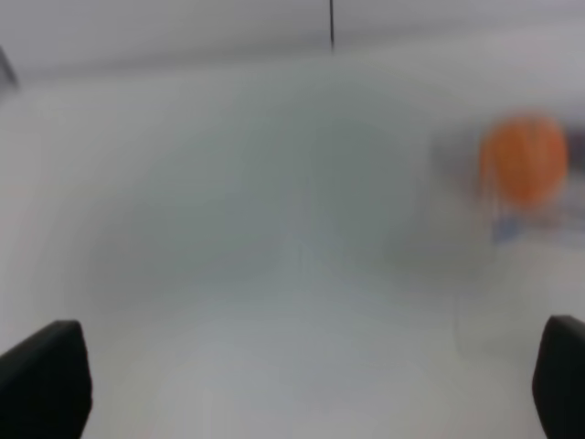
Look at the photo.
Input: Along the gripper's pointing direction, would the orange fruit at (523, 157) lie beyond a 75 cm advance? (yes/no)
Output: No
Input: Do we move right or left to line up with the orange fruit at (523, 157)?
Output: Right
